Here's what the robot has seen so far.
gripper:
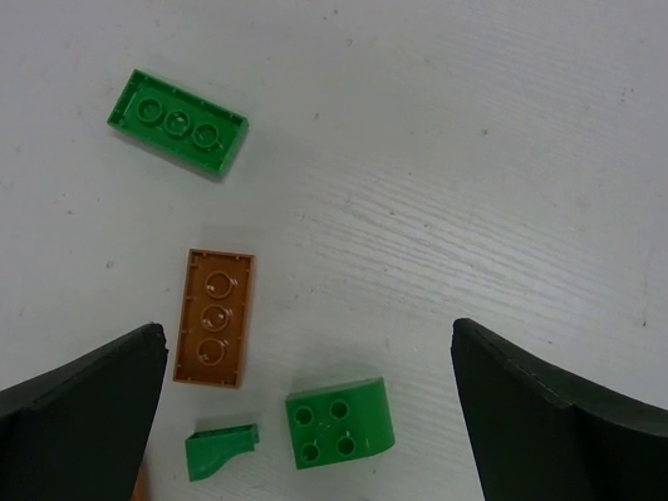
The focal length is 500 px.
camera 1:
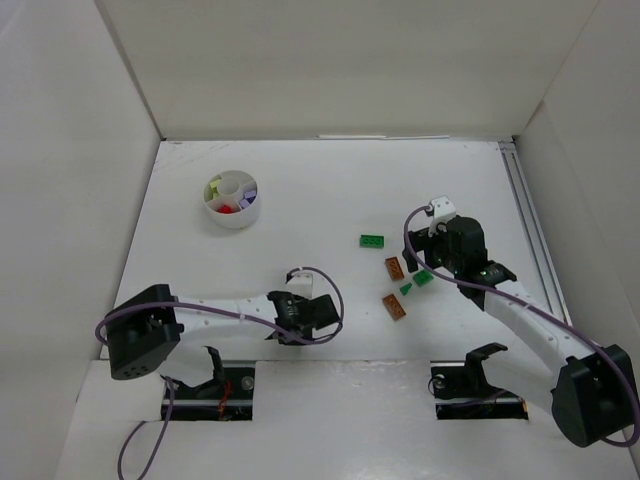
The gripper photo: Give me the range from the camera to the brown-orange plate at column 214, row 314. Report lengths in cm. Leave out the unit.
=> 23.7
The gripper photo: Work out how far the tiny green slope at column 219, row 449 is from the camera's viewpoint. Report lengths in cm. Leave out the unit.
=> 22.3
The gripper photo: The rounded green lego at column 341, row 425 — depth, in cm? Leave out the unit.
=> 21.8
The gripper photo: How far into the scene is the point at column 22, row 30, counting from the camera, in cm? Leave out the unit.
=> 26.4
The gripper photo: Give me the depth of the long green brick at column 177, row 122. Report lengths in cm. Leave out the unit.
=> 25.3
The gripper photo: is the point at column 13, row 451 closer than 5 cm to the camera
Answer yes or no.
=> no
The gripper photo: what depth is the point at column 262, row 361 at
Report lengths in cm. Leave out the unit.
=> 24.2
